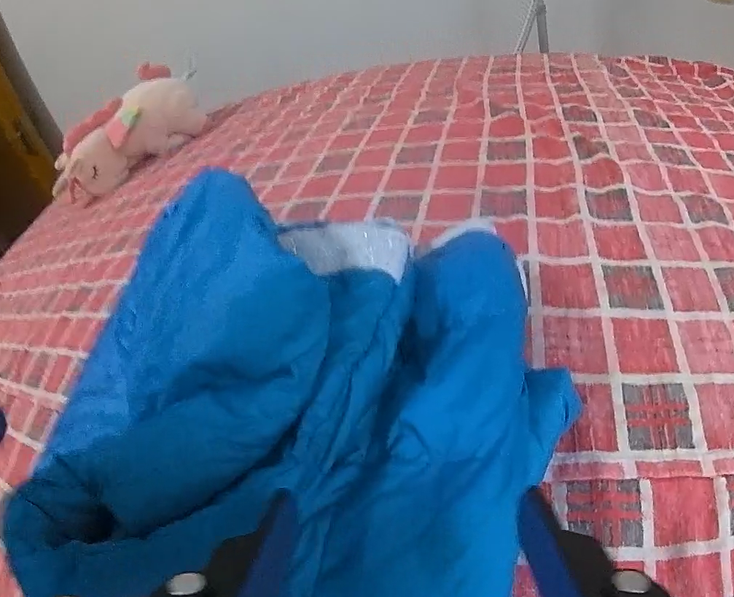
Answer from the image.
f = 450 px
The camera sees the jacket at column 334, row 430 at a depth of 0.176 m.
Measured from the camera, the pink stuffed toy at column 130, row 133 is 0.712 m away.
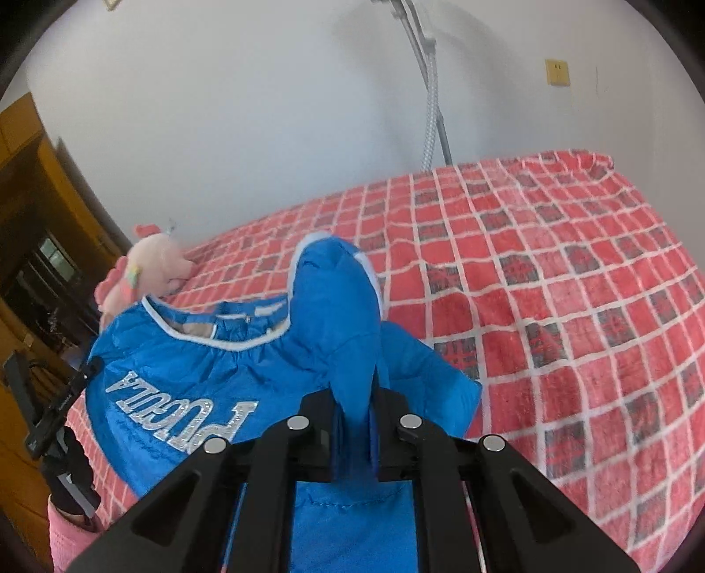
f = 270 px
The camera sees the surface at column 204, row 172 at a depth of 1.056 m.
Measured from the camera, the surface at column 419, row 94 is 0.758 m away.
